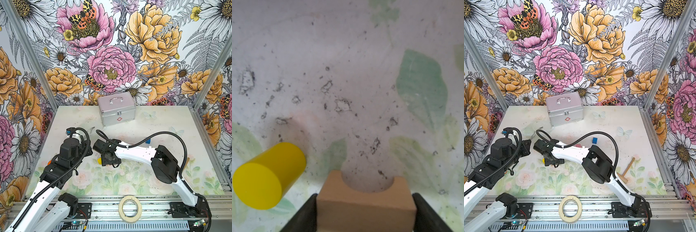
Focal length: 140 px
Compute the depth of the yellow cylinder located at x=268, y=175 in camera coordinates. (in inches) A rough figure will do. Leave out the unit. 3
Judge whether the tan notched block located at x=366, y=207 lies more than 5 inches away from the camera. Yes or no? no
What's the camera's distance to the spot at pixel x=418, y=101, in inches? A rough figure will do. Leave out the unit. 4
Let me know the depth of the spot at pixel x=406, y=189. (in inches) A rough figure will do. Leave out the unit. 3
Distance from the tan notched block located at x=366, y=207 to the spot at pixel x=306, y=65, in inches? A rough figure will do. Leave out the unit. 4
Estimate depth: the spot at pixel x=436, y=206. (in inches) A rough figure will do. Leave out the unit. 4
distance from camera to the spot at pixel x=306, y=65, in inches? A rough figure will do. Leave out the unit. 4
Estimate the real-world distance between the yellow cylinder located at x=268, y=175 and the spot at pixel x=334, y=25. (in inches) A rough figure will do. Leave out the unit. 4
